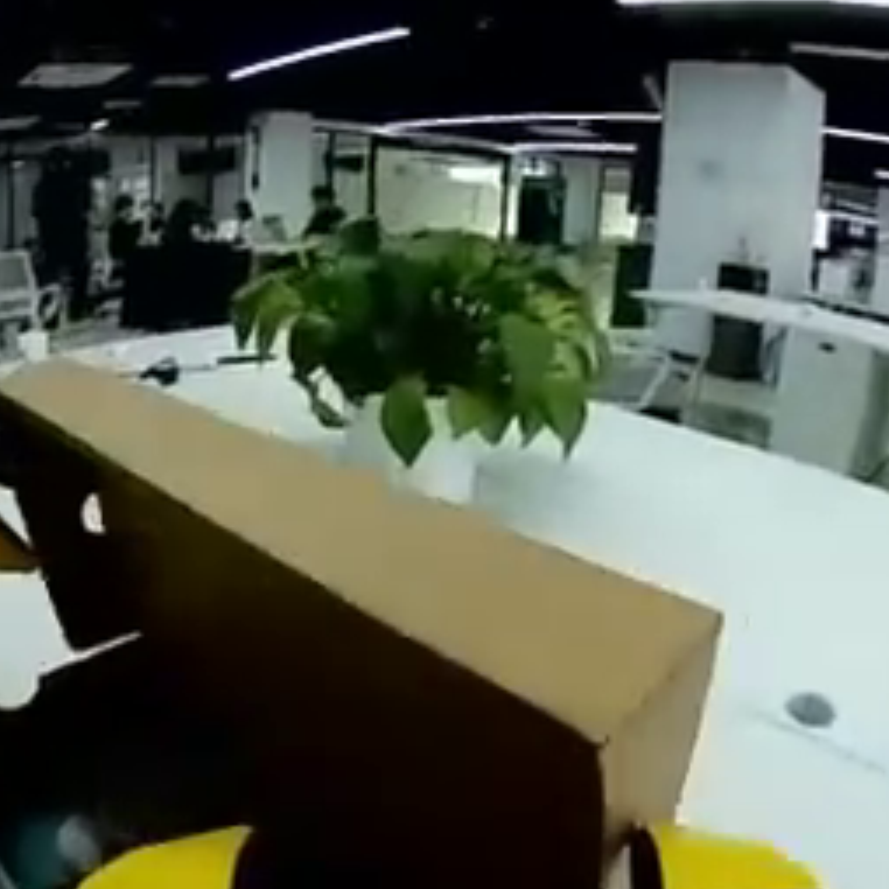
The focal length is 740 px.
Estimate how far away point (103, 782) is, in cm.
33.3
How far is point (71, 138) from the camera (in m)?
5.411
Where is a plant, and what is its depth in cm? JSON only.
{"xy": [474, 323], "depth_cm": 65.0}
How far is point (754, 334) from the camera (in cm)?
458.6
